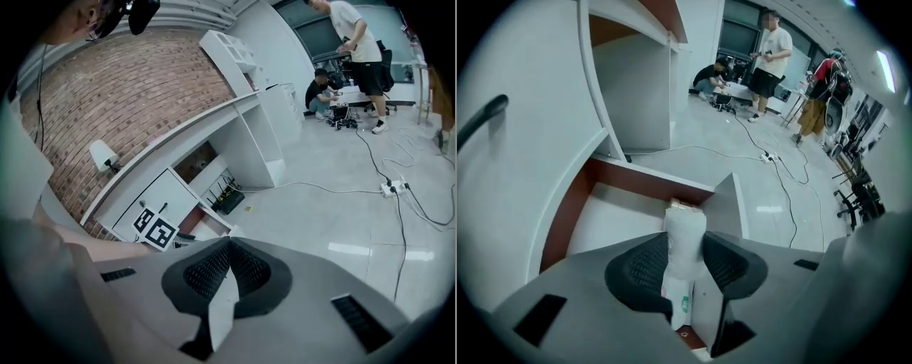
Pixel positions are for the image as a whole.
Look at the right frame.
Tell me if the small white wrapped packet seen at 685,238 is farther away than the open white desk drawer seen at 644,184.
no
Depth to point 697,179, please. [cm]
about 72.3 cm
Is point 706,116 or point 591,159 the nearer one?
point 591,159
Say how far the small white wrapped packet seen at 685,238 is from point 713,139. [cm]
about 108.7 cm
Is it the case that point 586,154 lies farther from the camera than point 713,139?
no
